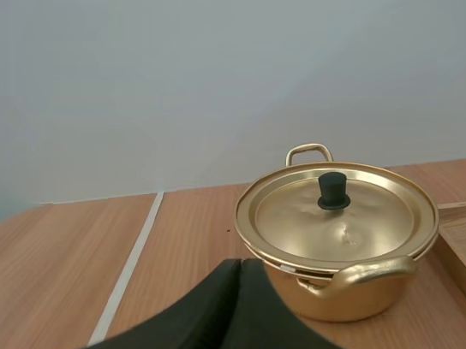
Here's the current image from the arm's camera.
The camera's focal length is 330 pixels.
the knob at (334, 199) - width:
2 cm.
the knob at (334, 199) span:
3 cm.
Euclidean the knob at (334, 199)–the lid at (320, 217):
2 cm.
